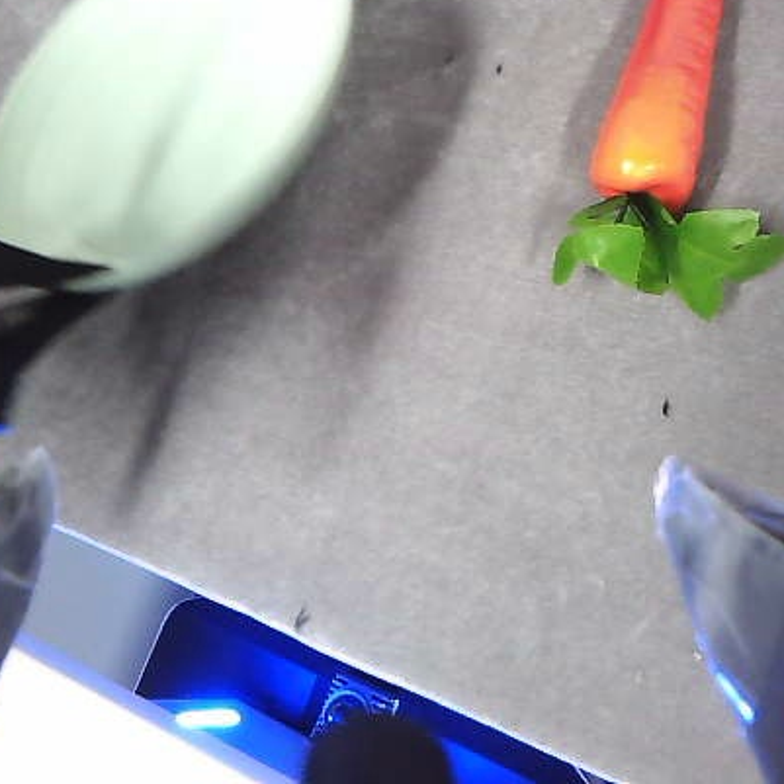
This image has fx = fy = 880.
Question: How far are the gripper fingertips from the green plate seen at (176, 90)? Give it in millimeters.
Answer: 309

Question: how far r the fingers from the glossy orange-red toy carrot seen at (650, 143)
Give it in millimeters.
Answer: 235

